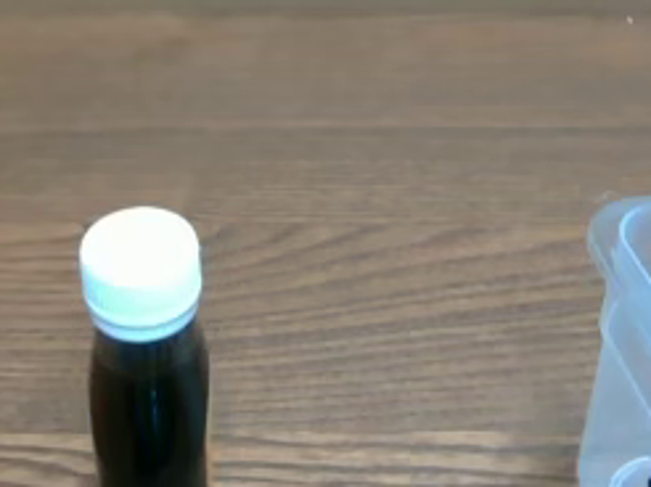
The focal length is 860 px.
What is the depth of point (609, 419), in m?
0.273
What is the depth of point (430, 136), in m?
0.467
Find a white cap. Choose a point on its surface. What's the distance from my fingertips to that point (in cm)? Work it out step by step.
Where the fingertips would meet: at (236, 434), depth ≈ 9.5 cm
White cap: at (144, 242), depth ≈ 21.5 cm
Ahead = object depth - fingertip depth = 21.5 - 9.5 = 12.0 cm
Right of the fingertips ≈ -2.4 cm
Down from the fingertips ≈ -0.6 cm
Straight-line distance = sqrt(ahead^2 + right^2 + down^2) = sqrt(12.0^2 + (-2.4)^2 + (-0.6)^2) = 12.3 cm
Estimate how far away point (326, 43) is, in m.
0.569
